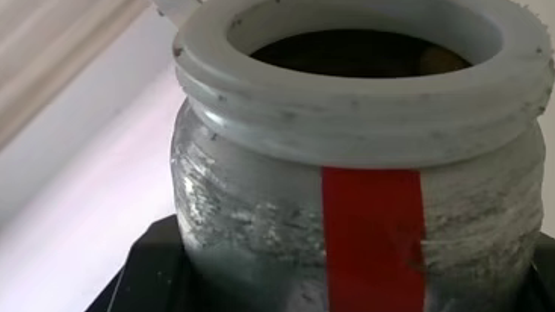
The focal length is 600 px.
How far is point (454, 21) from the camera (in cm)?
7.0
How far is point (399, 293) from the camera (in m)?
0.061
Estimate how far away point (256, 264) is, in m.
0.064
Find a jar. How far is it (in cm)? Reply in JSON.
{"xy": [362, 214], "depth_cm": 5.8}
